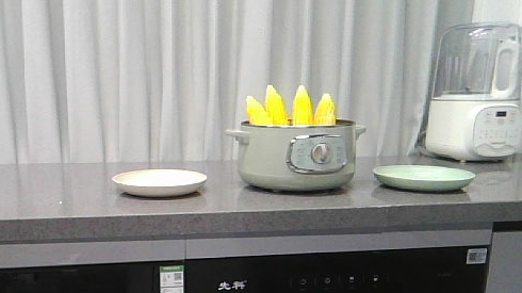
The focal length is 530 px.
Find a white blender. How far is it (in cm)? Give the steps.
Location: (475, 91)
Edges: (469, 161), (481, 23)
Size in pixels = sqrt((481 - 469)^2 + (161 - 23)^2) = 139 px
Physical size ≈ 37.7 cm
Depth = focal length * physical size / size in pixels = 530 * 37.7 / 139 = 143.7 cm
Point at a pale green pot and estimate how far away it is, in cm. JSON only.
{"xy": [296, 160], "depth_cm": 101.6}
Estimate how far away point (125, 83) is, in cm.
146.8
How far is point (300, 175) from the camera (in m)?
1.025
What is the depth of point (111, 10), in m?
1.429
